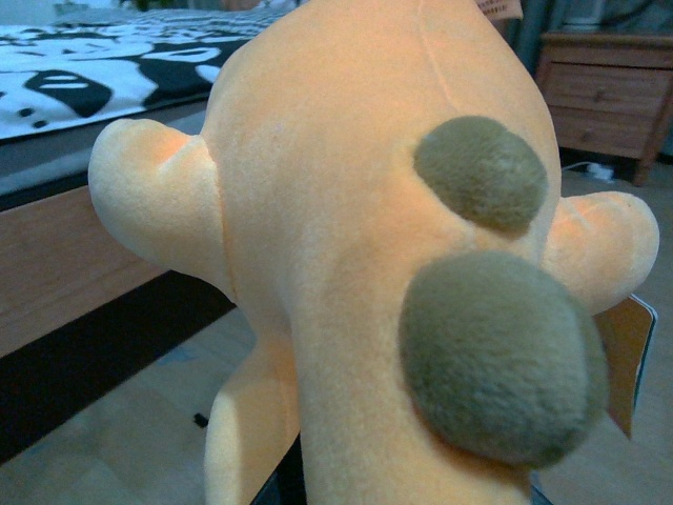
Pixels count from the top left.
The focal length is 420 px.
Prompt: Determine the additional camera distance of point (x=84, y=444) over point (x=293, y=193).
Response: 0.593 m

Prompt: Q: distance between the plush toy at (x=359, y=243) and point (x=531, y=224)?
Response: 0.026 m

Prompt: What's the distance from my viewpoint to the plush toy at (x=359, y=243)?
Response: 0.065 m

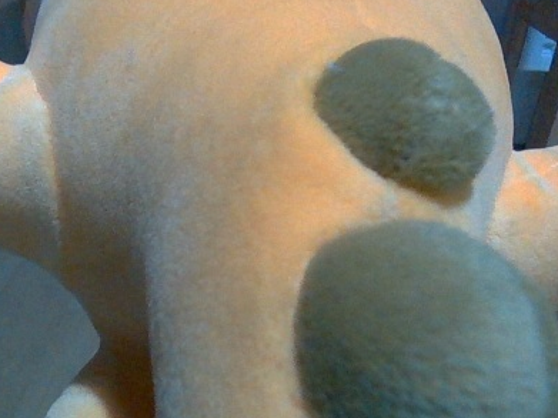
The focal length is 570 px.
Prompt: Determine the additional camera distance of point (x=110, y=137) over point (x=367, y=70).
Response: 0.026 m

Prompt: Q: distance between point (x=288, y=109) and the plush toy at (x=223, y=238)?
Response: 0.016 m

Prompt: What's the distance from my viewpoint to the plush toy at (x=223, y=238)?
Response: 0.061 m

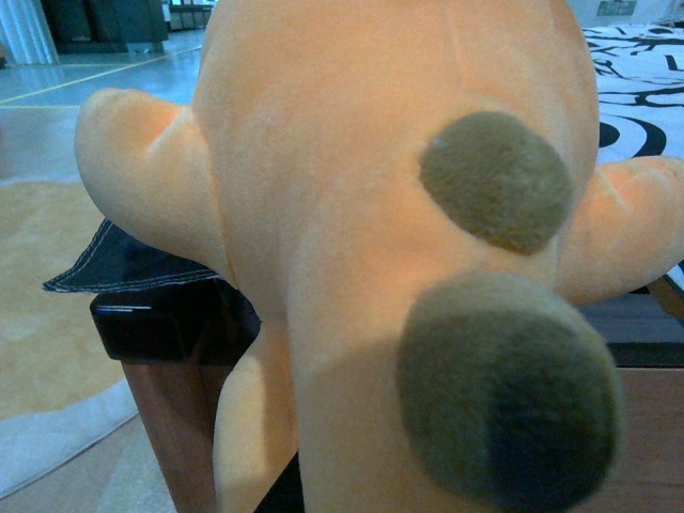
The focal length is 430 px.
Prompt: Determine the additional camera distance of point (x=238, y=404) over the plush toy at (x=353, y=246).
Response: 0.050 m

Prompt: Q: distance between the plush toy at (x=353, y=246) and point (x=53, y=492)?
Response: 0.790 m

Prompt: What's the distance from my viewpoint to point (x=53, y=492)?
Response: 0.626 m

